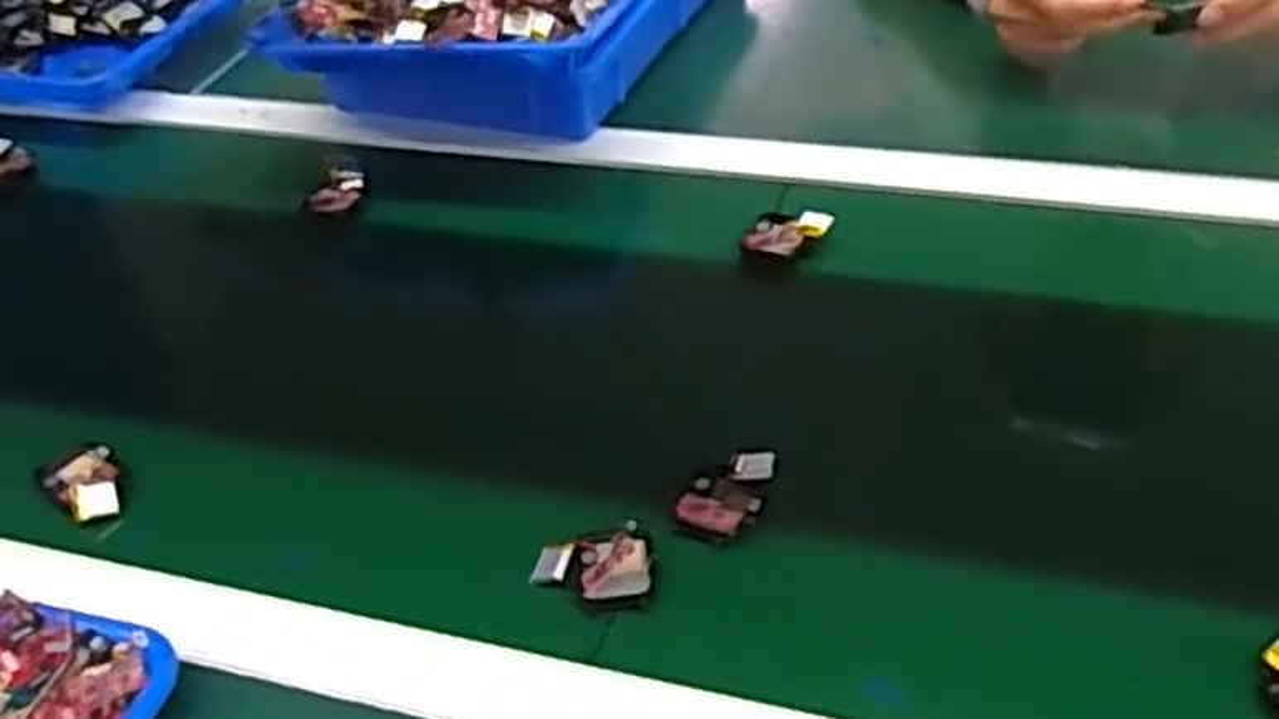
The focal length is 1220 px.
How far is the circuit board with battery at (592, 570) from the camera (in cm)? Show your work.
Edges: (531, 571), (656, 570)
True size: about 5.9 cm
Size in the image = sqrt((656 - 531)^2 + (571 - 570)^2) = 125 px
Depth = focal length * true size / size in the image = 1220 * 5.9 / 125 = 57.6 cm
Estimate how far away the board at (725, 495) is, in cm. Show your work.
Edges: (764, 447), (697, 536)
True size: about 5.5 cm
Size in the image = sqrt((764 - 697)^2 + (536 - 447)^2) = 111 px
Depth = focal length * true size / size in the image = 1220 * 5.5 / 111 = 60.5 cm
